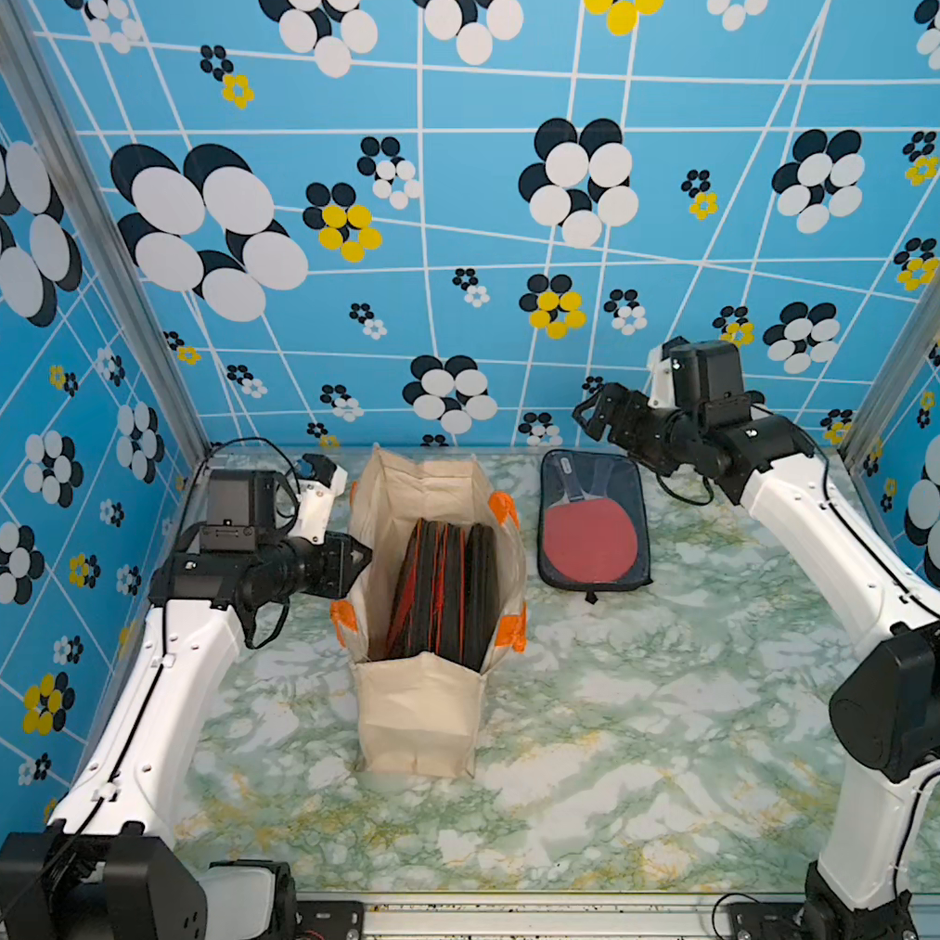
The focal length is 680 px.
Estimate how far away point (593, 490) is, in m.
1.15
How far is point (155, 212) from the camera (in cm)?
93.6
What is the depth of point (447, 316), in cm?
106.2
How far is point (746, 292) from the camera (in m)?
1.03
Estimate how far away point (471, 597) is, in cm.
84.1
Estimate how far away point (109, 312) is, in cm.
99.2
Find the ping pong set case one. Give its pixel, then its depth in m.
(592, 537), 1.080 m
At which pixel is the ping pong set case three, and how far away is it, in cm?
(448, 540), 90.1 cm
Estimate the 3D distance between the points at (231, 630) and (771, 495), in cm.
46.0
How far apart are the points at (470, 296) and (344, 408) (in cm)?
31.8
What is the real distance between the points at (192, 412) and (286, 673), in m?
0.52
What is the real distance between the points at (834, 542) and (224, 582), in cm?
49.0
